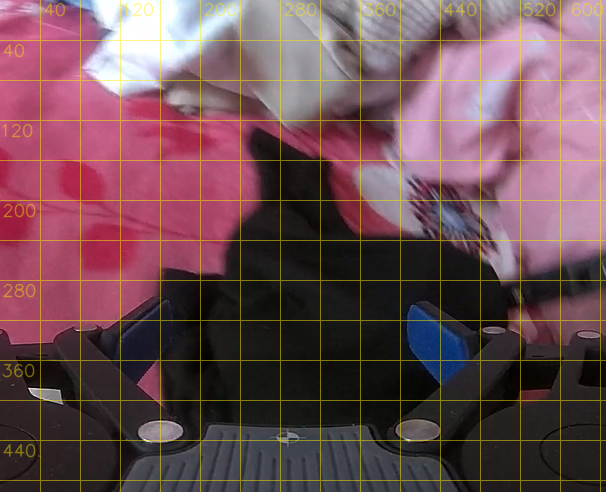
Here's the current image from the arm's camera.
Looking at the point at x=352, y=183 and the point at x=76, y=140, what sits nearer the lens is the point at x=76, y=140.
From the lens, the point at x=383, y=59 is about 41.9cm away.
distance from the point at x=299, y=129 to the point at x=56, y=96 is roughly 26.6cm
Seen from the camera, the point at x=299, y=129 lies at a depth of 47.5cm.
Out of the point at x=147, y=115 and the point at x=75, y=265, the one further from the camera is the point at x=147, y=115.
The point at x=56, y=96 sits 36.1cm from the camera.
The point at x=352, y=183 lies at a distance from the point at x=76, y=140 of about 27.9cm.
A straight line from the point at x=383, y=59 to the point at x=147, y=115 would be 24.8cm long.
